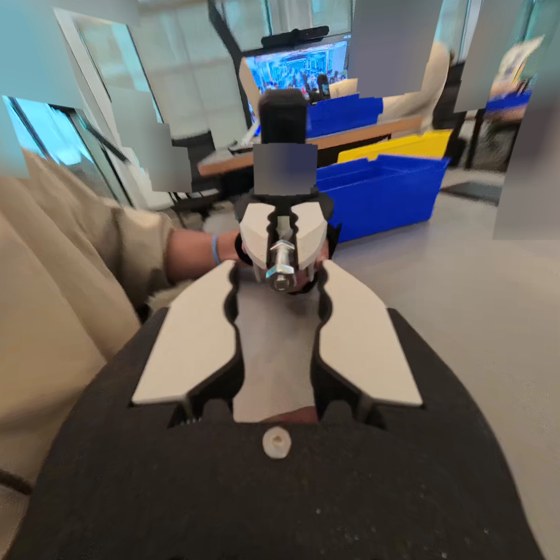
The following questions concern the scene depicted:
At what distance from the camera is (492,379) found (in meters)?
0.184

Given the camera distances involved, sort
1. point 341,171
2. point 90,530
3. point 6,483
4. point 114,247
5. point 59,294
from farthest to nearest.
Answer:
1. point 341,171
2. point 114,247
3. point 59,294
4. point 6,483
5. point 90,530

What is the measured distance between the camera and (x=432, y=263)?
328 mm

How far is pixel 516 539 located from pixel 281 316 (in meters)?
0.259

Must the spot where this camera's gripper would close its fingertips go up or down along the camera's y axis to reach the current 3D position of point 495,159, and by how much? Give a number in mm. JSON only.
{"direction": "up", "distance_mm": 1424}

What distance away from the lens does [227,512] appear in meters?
0.040

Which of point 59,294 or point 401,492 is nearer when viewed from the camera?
point 401,492

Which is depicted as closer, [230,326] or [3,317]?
[230,326]

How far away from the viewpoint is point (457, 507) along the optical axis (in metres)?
0.041

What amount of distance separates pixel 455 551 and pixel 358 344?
0.045m

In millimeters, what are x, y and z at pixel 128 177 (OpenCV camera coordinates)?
(-2687, -1816, 4174)

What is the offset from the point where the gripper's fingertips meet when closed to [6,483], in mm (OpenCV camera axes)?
(-203, 161, 31)

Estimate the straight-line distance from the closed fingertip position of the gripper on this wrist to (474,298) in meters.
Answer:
0.246

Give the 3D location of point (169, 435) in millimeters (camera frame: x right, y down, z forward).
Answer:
(-24, 33, 50)

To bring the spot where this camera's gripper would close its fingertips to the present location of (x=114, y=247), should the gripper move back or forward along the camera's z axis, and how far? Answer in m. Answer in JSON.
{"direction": "forward", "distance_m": 0.212}

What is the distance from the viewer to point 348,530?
39mm

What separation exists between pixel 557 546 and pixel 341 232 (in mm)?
374

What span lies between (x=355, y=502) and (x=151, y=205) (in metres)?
5.490

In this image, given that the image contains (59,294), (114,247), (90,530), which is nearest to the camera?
(90,530)

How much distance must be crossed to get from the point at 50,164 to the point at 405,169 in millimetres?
590

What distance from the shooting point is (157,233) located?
0.388m

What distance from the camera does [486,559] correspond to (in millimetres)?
36

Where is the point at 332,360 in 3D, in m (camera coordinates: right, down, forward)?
(0.016, 0.024, 0.071)

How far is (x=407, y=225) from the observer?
44.4 cm

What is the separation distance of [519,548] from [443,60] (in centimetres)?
141.2

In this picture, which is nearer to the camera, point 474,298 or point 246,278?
point 474,298

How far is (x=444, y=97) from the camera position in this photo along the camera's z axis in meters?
1.334
